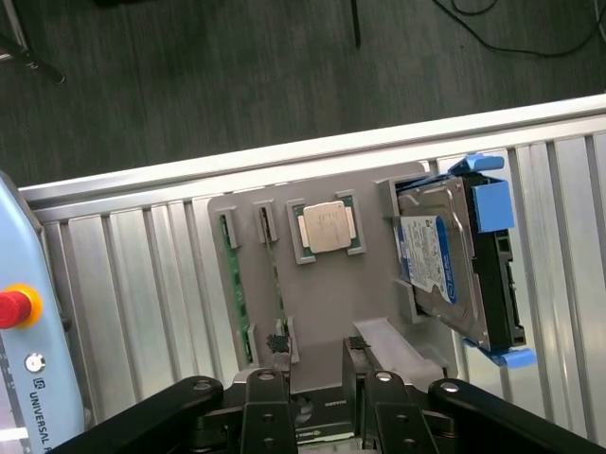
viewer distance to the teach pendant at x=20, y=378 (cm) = 31
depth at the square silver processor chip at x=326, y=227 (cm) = 34
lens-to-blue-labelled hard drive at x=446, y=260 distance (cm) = 24
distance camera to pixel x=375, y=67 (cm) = 122
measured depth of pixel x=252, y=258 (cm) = 35
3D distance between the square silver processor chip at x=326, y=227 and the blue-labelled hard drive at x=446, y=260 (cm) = 12
